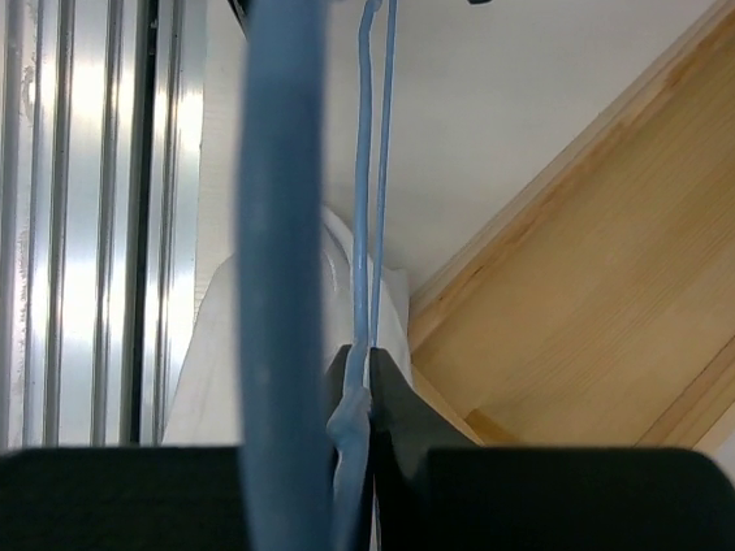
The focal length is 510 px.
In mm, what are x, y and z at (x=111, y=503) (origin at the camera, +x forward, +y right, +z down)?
(31, -16, 14)

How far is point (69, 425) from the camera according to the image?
0.34 m

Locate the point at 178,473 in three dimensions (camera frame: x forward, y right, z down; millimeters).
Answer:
(32, -12, 13)

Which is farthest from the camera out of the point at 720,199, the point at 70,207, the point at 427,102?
the point at 720,199

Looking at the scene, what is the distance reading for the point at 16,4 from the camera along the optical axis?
0.33m

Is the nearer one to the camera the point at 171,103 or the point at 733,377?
the point at 171,103

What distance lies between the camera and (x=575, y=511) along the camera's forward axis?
0.100ft

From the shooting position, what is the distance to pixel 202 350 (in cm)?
35.5

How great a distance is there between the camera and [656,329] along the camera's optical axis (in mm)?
415

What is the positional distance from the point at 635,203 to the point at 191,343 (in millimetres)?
359

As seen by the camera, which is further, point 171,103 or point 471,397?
point 471,397

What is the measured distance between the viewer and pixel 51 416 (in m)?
0.34

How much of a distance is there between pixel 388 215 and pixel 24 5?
0.900ft

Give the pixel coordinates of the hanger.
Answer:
(282, 235)

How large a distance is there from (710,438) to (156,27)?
19.56 inches

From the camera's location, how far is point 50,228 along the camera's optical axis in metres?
0.34

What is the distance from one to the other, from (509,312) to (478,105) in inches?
6.28

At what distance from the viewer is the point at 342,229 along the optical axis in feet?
1.21
